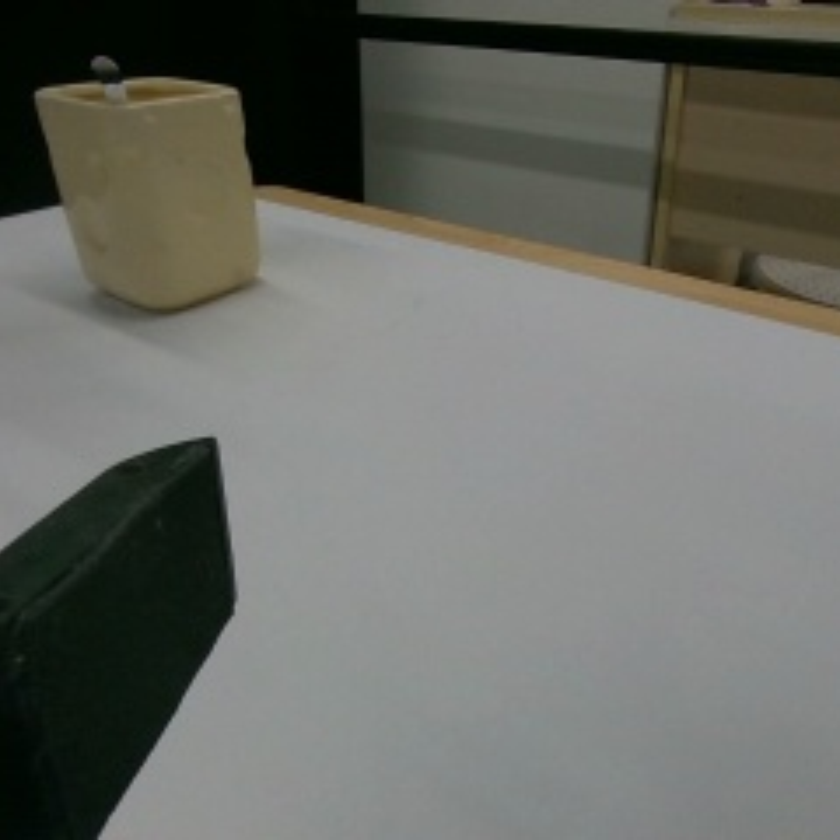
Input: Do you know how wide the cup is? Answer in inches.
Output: About 3.9 in
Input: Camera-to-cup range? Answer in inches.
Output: About 15.1 in
